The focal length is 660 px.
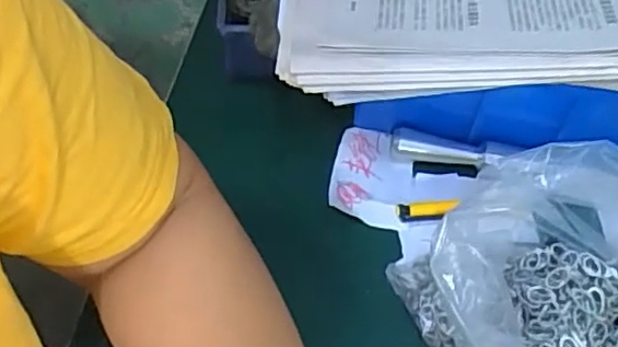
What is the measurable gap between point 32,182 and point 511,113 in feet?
1.01

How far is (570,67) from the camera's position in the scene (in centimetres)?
35.0

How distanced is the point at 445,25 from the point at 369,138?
0.11m

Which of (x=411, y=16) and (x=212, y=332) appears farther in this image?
(x=411, y=16)

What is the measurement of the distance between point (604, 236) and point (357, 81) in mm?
172

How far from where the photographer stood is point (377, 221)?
42.3 cm

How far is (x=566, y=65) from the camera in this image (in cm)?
35.0

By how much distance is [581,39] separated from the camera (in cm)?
35.6

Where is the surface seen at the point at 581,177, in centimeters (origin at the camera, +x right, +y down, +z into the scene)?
(15.2, 0.2, 36.7)

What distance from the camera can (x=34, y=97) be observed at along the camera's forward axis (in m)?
0.22

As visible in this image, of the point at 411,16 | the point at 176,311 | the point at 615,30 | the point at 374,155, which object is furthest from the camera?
the point at 374,155

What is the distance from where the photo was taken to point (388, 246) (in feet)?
1.35

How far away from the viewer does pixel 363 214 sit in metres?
0.42

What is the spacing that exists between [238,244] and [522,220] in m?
0.17

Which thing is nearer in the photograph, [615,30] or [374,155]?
[615,30]

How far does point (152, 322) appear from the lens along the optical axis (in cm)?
28.9

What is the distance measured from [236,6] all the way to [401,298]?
0.770ft

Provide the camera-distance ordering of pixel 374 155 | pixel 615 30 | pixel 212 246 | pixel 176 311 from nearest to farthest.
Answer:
pixel 176 311
pixel 212 246
pixel 615 30
pixel 374 155

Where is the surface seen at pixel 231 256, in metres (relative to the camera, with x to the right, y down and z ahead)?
(-0.037, 0.040, 0.320)

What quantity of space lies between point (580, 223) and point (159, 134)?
0.807 feet

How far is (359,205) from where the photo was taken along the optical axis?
1.399 ft

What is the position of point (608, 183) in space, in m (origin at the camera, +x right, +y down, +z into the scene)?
(0.167, 0.006, 0.365)
